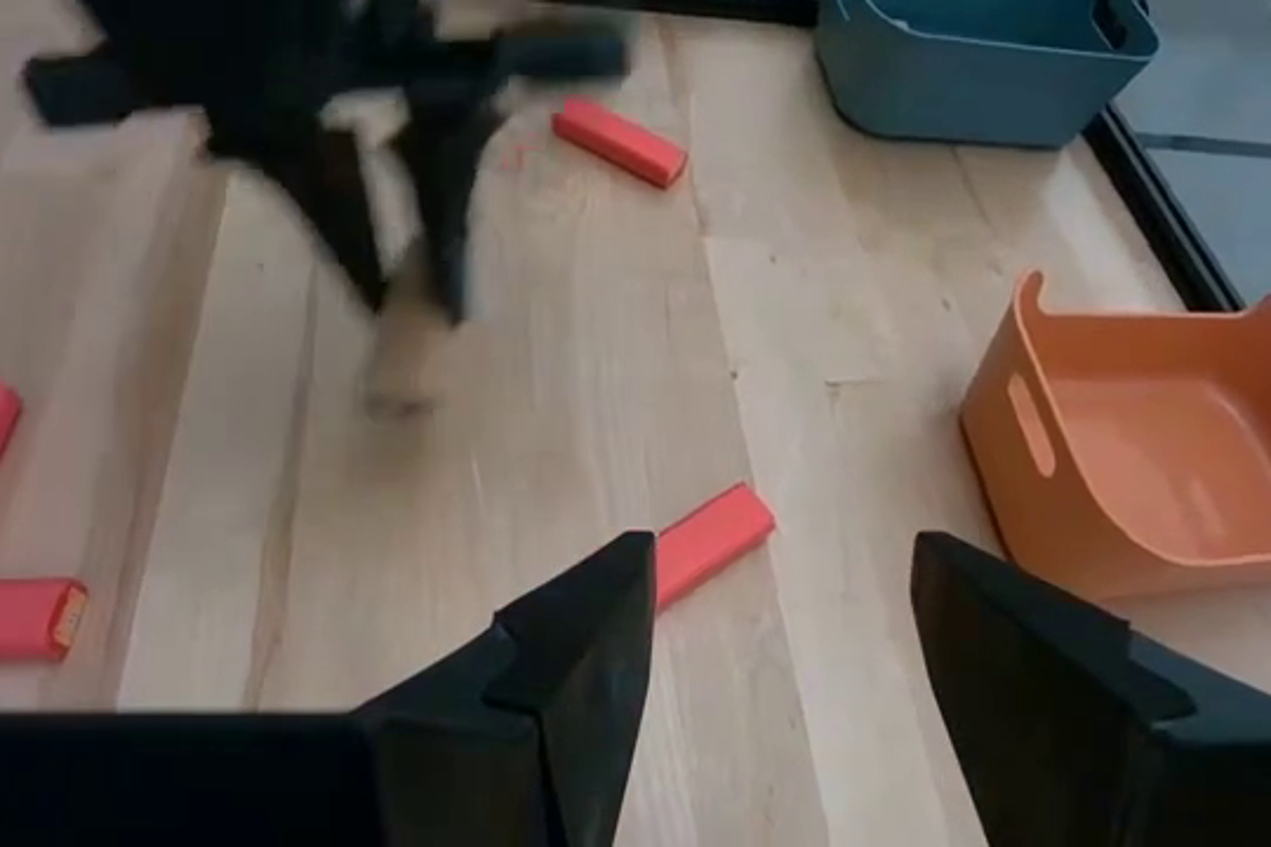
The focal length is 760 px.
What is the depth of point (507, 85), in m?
0.230
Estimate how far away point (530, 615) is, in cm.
7.5
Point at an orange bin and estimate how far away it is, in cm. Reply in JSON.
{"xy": [1215, 448], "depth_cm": 40.4}
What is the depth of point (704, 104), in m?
0.475
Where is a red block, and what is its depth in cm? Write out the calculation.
Position in the image: (591, 128)
Edge pixels: (561, 111), (679, 170)
Size in pixels = sqrt((679 - 561)^2 + (170 - 111)^2) = 132 px
Physical size ≈ 7.5 cm
Distance = focal length * physical size / size in pixels = 760 * 7.5 / 132 = 43.2 cm
